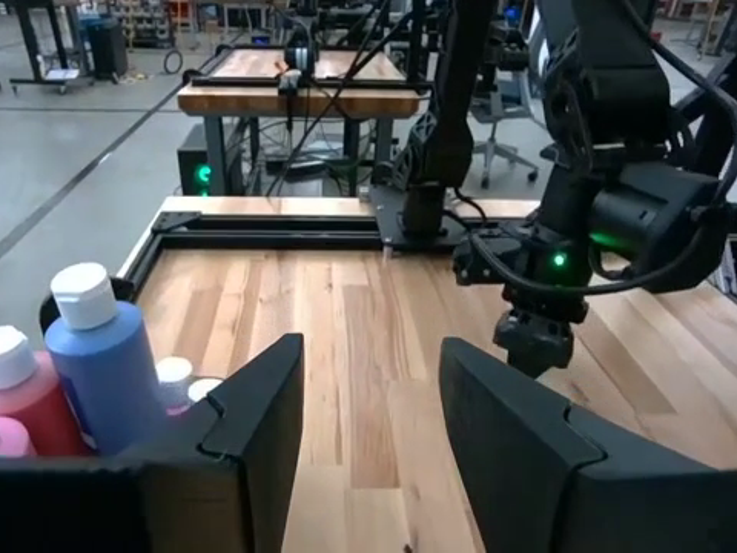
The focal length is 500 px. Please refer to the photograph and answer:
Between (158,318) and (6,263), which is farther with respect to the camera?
(6,263)

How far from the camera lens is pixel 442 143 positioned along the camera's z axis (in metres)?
0.619

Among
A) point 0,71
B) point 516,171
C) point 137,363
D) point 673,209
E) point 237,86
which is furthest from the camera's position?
point 0,71

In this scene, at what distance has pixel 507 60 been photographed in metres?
1.531

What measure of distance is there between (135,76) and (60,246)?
155.70 inches

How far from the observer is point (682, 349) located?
1.830ft

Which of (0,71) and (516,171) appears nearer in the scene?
(516,171)

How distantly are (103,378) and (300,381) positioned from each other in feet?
0.645

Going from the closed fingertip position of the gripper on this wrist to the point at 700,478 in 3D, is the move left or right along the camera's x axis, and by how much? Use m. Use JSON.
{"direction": "right", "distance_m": 0.026}

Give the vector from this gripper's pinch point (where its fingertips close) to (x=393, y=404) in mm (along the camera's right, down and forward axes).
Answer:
(21, 97, 347)

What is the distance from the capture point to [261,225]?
2.372 ft

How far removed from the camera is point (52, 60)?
5.111 m

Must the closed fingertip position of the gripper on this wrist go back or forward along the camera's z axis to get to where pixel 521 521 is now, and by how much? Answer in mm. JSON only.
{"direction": "back", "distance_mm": 37}

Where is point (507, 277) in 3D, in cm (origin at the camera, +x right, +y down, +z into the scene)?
(11.1, 0.1, 41.1)

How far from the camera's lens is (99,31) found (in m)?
4.988

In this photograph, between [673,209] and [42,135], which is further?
[42,135]

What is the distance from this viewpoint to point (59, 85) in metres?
4.932

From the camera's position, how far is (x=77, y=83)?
510.5cm

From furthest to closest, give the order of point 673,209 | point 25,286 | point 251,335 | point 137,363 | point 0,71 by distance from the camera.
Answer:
point 0,71
point 25,286
point 251,335
point 673,209
point 137,363

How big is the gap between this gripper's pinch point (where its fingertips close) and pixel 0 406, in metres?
0.234

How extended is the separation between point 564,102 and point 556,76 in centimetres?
2.0

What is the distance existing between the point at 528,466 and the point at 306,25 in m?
1.569

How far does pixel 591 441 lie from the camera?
6.5 cm

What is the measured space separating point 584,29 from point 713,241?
17.1cm

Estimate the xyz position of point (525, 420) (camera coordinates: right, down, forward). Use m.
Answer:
(0.022, 0.020, 0.071)

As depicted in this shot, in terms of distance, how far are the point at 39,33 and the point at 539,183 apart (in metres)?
5.477

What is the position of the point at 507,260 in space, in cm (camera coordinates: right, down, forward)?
(11.5, -1.3, 42.8)
